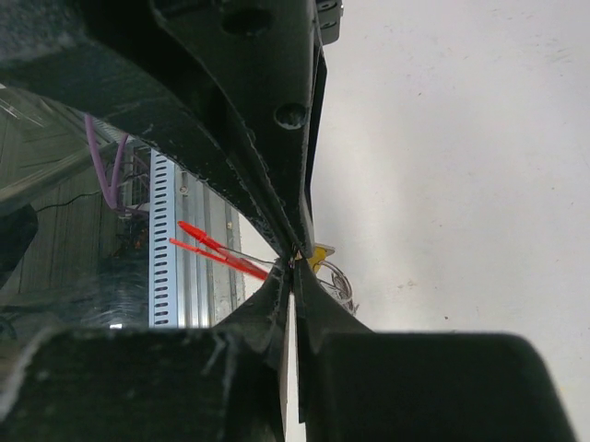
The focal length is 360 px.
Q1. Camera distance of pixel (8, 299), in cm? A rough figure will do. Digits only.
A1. 126

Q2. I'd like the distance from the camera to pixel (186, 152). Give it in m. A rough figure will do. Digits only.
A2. 0.09

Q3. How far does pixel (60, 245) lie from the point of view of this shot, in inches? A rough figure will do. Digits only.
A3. 53

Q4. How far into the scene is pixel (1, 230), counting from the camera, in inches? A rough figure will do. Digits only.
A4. 29

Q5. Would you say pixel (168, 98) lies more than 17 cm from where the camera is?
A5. no

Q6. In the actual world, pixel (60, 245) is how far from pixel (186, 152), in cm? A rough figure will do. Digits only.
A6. 151

